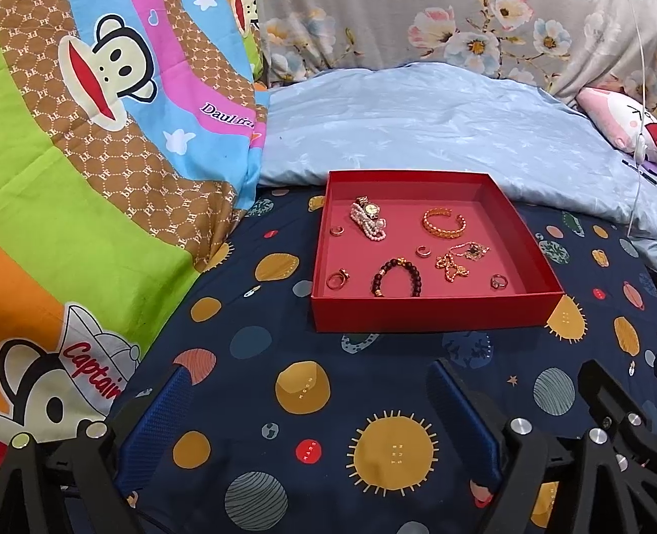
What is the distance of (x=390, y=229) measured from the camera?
0.393 m

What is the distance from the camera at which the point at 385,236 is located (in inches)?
14.94

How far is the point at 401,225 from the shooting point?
1.303ft

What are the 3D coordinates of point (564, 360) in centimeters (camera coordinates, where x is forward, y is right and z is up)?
(23.1, 23.4, -8.8)

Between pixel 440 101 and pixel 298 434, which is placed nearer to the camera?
pixel 298 434

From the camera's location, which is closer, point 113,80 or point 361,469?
point 361,469

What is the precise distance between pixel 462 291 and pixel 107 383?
375 millimetres

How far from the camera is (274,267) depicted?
357mm

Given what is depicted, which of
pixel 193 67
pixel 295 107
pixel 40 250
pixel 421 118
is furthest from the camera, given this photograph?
pixel 295 107

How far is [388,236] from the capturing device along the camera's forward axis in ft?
1.260

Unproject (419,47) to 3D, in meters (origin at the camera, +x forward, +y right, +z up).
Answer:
(0.895, 0.347, 0.800)

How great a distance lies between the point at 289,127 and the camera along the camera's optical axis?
599 mm

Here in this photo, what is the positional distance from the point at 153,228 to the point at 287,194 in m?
0.222

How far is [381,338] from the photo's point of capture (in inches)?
10.85

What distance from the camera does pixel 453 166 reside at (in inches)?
17.71

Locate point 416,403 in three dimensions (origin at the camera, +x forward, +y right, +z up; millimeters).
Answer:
(227, 72, -109)

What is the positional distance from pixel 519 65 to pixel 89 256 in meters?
1.353

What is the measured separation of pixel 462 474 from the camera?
0.587 ft

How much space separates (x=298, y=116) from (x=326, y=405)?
634 mm

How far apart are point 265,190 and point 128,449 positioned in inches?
19.08

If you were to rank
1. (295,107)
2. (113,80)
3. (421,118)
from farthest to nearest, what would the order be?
(295,107)
(421,118)
(113,80)

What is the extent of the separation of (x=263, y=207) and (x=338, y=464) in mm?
375

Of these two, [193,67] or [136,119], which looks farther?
[193,67]
